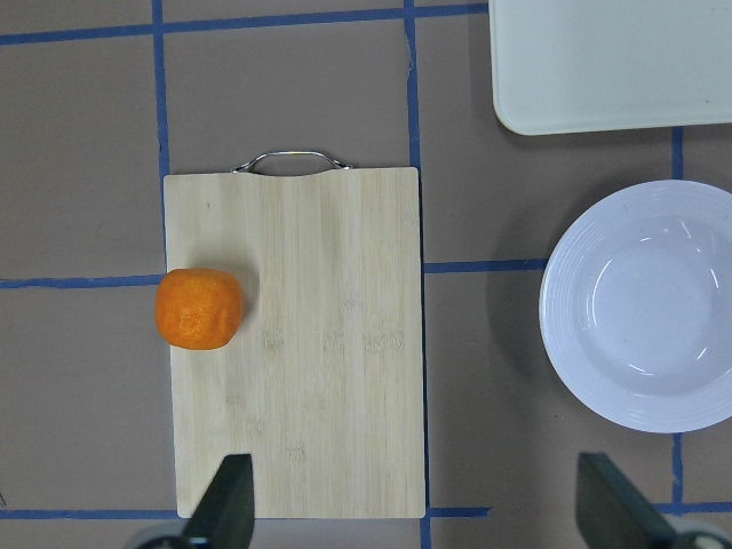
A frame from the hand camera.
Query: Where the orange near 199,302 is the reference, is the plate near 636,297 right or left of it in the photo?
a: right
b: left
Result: a
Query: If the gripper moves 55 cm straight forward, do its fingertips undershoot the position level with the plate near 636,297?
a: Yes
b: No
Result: b
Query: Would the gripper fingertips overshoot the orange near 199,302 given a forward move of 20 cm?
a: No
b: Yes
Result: a
